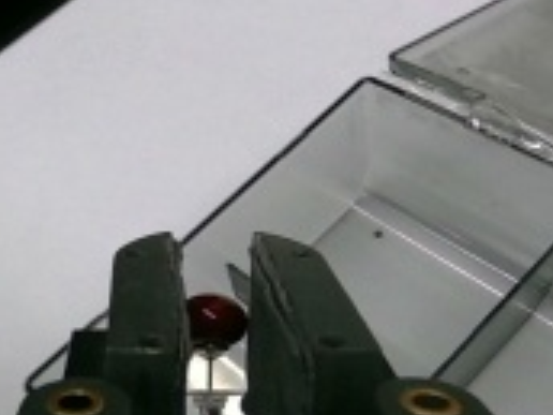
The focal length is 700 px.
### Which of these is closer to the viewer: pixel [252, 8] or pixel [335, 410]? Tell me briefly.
The closer one is pixel [335, 410].

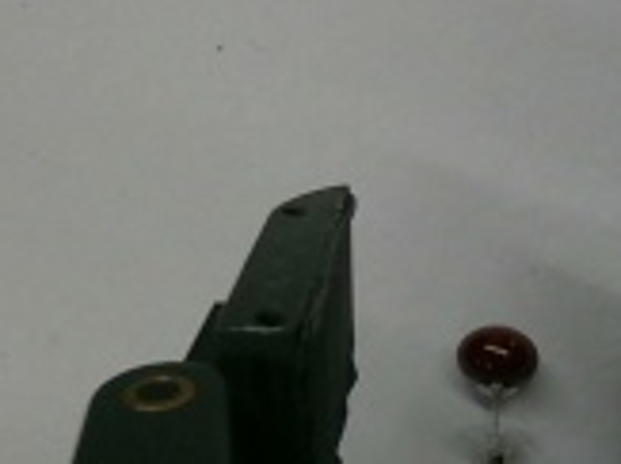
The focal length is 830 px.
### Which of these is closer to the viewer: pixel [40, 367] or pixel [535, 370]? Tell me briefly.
The closer one is pixel [535, 370].

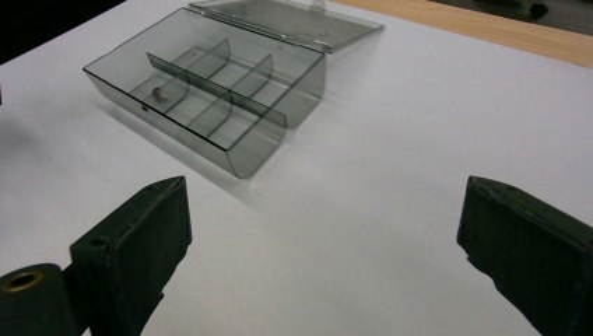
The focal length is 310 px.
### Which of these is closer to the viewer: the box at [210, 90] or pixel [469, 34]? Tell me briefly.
The closer one is the box at [210, 90].

